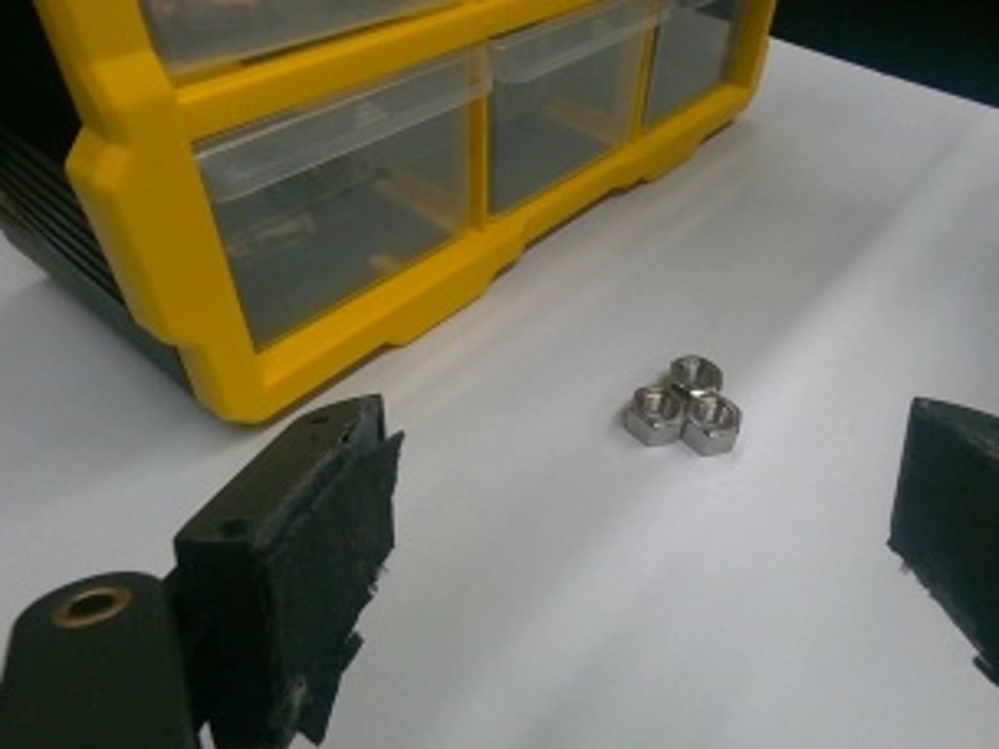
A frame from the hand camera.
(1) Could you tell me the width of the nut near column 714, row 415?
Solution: about 19 millimeters
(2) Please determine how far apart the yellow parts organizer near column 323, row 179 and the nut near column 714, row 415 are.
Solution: about 165 millimeters
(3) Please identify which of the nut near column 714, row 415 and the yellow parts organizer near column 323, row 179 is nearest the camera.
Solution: the yellow parts organizer
